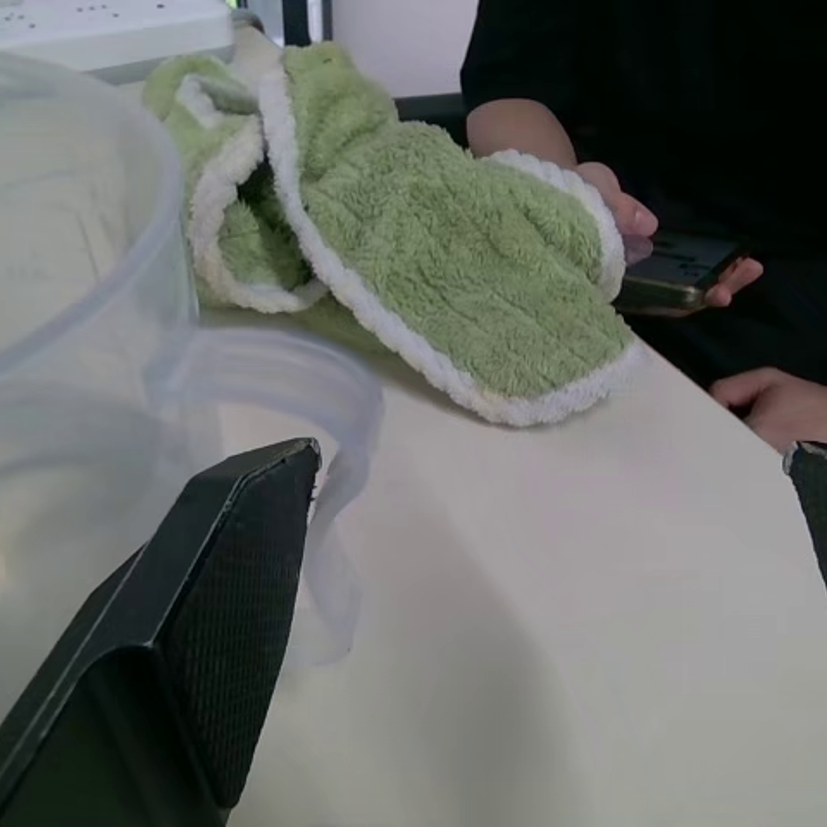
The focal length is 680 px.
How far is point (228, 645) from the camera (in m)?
0.068
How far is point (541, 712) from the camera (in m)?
0.147
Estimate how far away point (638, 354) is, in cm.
23.7
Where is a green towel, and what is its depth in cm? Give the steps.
Position in the image: (345, 216)
Endpoints: (342, 339), (431, 128)
Size in the image = √((431 - 342)² + (339 - 128)²) = 229 px
True size ≈ 7.3 cm
Depth = focal length · true size / size in the image = 680 · 7.3 / 229 = 21.7 cm
